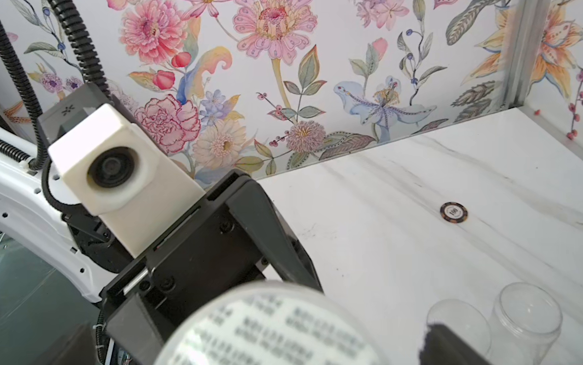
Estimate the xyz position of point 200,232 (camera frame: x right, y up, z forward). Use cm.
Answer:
(-4.7, -2.3, 17.0)

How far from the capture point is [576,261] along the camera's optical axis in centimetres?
51.9

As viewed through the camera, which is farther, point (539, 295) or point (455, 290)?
point (455, 290)

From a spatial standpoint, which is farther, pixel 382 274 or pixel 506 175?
pixel 506 175

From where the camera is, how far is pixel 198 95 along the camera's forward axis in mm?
669

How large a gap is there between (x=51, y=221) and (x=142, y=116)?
1.373 feet

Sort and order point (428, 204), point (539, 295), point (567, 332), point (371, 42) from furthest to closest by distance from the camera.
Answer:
point (371, 42)
point (428, 204)
point (567, 332)
point (539, 295)

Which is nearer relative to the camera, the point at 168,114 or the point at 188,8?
the point at 188,8

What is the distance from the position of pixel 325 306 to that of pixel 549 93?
820 mm

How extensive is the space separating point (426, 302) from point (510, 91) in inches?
19.94

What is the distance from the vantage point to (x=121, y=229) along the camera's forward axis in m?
0.154

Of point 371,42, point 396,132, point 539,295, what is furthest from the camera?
point 396,132

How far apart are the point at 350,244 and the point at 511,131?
396mm

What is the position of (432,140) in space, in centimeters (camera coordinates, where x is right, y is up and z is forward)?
(28.7, 8.4, 73.1)

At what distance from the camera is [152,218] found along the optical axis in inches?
6.42

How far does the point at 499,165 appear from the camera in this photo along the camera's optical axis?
65.3 cm

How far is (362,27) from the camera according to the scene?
645 millimetres

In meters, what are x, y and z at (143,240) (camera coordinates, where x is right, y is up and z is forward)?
(-0.076, -0.027, 0.168)

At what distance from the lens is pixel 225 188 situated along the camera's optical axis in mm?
187

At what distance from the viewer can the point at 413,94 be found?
76.1cm

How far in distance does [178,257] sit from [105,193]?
49 millimetres

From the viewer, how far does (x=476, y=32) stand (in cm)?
69.1

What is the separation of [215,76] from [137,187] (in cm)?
55.5
